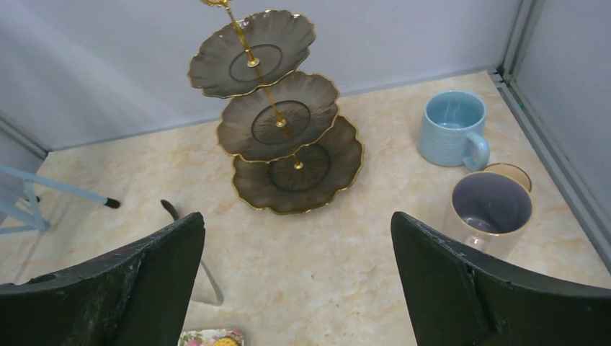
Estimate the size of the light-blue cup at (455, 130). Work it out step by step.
True size ≈ 12.3 cm
Edges: (450, 165), (462, 91)
Apparent size = √((462 - 450)² + (165 - 91)²) = 75 px
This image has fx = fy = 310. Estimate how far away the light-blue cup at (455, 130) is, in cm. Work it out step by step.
Distance from the camera = focal length · true size / apparent size = 310 · 12.3 / 75 = 50.8 cm
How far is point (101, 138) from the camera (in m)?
0.853
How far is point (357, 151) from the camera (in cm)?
55.0
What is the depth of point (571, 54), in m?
0.477
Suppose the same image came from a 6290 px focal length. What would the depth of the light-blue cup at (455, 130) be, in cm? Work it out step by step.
Distance from the camera = focal length · true size / apparent size = 6290 · 12.3 / 75 = 1031.6 cm
